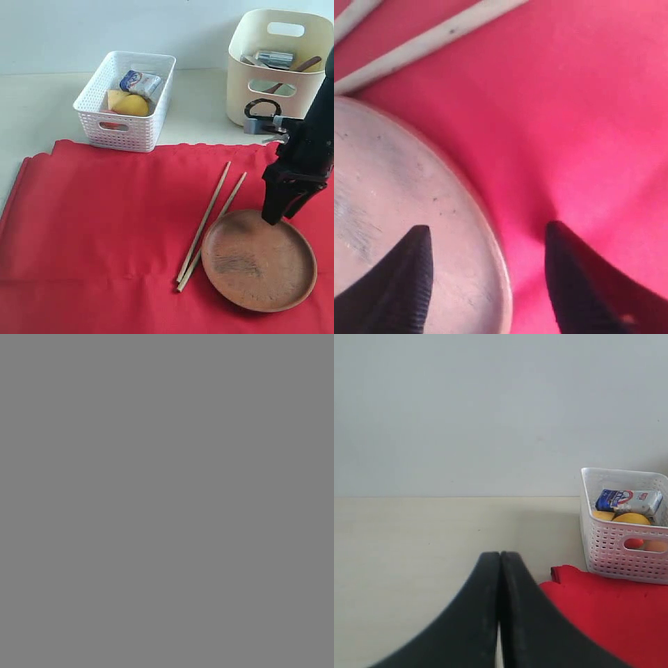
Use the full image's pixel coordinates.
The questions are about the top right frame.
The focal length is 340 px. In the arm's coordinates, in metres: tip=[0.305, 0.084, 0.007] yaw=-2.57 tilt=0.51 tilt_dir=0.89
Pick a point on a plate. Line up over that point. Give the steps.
Plate: pixel (353, 195)
Going straight down, the gripper lands at: (501, 229)
Error right in the image ≈ -0.077 m
Error up in the image ≈ -0.010 m, ignoring height (the point only appears above the landing spot because of the viewpoint)
Image right, in the arm's axes = (cos(yaw), sin(yaw)) = (cos(-2.57), sin(-2.57)) = (-0.841, -0.541)
Image up, in the arm's axes = (-sin(yaw), cos(yaw)) = (0.541, -0.841)
Move = error right × image right + error up × image up = -0.077 × (-0.841, -0.541) + (-0.010) × (0.541, -0.841) = (0.059, 0.050) m
New position = tip + move = (0.305, 0.084) + (0.059, 0.050) = (0.364, 0.134) m
Distance to move = √(0.059² + 0.050²) = 0.077 m
Lined up before moving (within 0.02 m)? 0.077 ≥ 0.02, so no
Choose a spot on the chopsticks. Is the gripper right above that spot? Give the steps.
Chopsticks: pixel (422, 45)
Going straight down, the gripper lands at: (501, 229)
Error right in the image ≈ -0.039 m
Error up in the image ≈ 0.061 m
Image right, in the arm's axes = (cos(yaw), sin(yaw)) = (cos(-2.57), sin(-2.57)) = (-0.841, -0.541)
Image up, in the arm's axes = (-sin(yaw), cos(yaw)) = (0.541, -0.841)
Move = error right × image right + error up × image up = -0.039 × (-0.841, -0.541) + 0.061 × (0.541, -0.841) = (0.066, -0.030) m
New position = tip + move = (0.305, 0.084) + (0.066, -0.030) = (0.371, 0.054) m
Distance to move = √(0.066² + (-0.030)²) = 0.072 m
Lined up (within 0.02 m)? 0.072 ≥ 0.02, so no
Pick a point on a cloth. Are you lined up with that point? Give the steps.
Cloth: pixel (609, 104)
Going straight down, the gripper lands at: (501, 229)
Error right in the image ≈ 0.027 m
Error up in the image ≈ 0.051 m
Image right, in the arm's axes = (cos(yaw), sin(yaw)) = (cos(-2.57), sin(-2.57)) = (-0.841, -0.541)
Image up, in the arm's axes = (-sin(yaw), cos(yaw)) = (0.541, -0.841)
Move = error right × image right + error up × image up = 0.027 × (-0.841, -0.541) + 0.051 × (0.541, -0.841) = (0.005, -0.057) m
New position = tip + move = (0.305, 0.084) + (0.005, -0.057) = (0.310, 0.027) m
Distance to move = √(0.005² + (-0.057)²) = 0.057 m
Lined up (within 0.02 m)? 0.057 ≥ 0.02, so no
